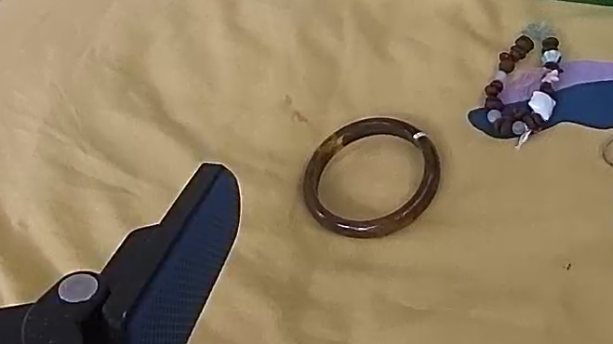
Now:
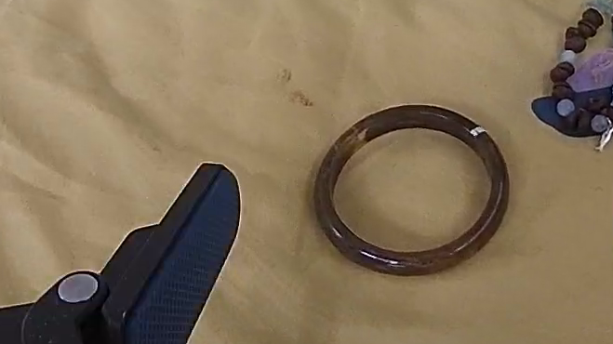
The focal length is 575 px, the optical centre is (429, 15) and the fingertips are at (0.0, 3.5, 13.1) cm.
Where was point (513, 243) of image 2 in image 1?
[444, 216]
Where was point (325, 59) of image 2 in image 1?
[318, 89]
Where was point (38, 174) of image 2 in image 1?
[116, 177]
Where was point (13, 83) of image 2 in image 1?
[95, 115]
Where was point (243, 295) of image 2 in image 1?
[253, 252]
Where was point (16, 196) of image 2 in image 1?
[100, 193]
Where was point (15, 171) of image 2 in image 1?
[99, 176]
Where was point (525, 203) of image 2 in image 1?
[454, 188]
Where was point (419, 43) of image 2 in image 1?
[389, 73]
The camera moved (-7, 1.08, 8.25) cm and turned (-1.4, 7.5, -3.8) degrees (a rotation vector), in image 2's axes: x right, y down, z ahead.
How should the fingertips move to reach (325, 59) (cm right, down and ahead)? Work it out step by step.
Match in image 1: (318, 89)
Lens distortion: small
Without the rotation = (318, 89) rotated by (1.4, -7.5, 3.8) degrees = (233, 67)
Shift in x = 233 - 325 = -92 px
Pixels from centre = 233 - 429 = -196 px
Depth = (focal length · move right - pixels from centre · move ahead) / shift = (575 · (-7) - (-196) · 8.25) / (-92) = (-4025 - (-1617)) / (-92) = -2408 / (-92) = 26.2 cm
Right of the camera = (x - centre x) · depth / focal length = (325 - 429) · 26.2 / 575 = -4.7 cm
Down from the camera = (y - centre y) · depth / focal length = (59 - 15) · 26.2 / 575 = 2.0 cm
From the fingertips = (right, down, depth) - fingertips = (-4.7, 2.0, 26.2) - (0.0, 3.5, 13.1) = (-4.7, -1.5, 13.1) cm
Would the fingertips close on that exact spot? no
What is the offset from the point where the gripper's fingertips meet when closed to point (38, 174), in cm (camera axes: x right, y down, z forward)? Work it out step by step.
Match in image 1: (116, 177)
Lens distortion: too large to triangulate
Estimated depth ≈ 19.5 cm
Right of the camera ≈ -16.6 cm
Down from the camera ≈ 6.7 cm
From the fingertips = (right, down, depth) - fingertips = (-16.6, 6.7, 19.5) - (0.0, 3.5, 13.1) = (-16.6, 3.2, 6.4) cm
Would the fingertips close on that exact spot? no
